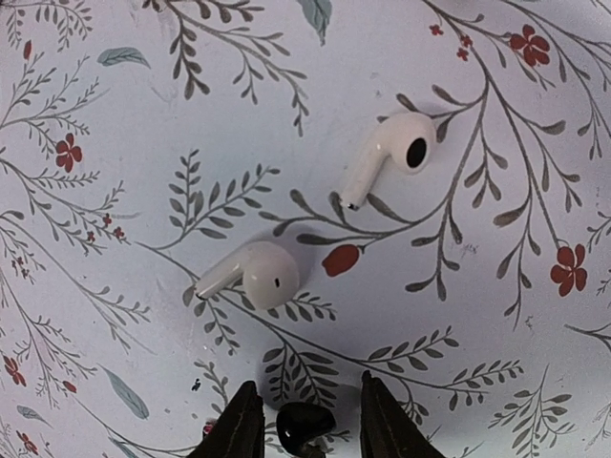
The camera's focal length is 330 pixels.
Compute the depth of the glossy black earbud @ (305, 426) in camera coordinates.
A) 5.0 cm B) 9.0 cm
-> B
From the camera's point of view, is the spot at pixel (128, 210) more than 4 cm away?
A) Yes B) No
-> A
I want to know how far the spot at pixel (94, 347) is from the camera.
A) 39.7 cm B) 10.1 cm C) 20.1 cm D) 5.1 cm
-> B
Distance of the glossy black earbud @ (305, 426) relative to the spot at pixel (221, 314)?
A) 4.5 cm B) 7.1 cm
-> A
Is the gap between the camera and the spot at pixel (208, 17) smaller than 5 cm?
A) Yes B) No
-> B
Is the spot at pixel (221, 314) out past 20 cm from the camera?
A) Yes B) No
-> B
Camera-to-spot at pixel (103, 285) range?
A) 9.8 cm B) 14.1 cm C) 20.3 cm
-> A
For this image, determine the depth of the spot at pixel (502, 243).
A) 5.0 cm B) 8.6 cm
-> B
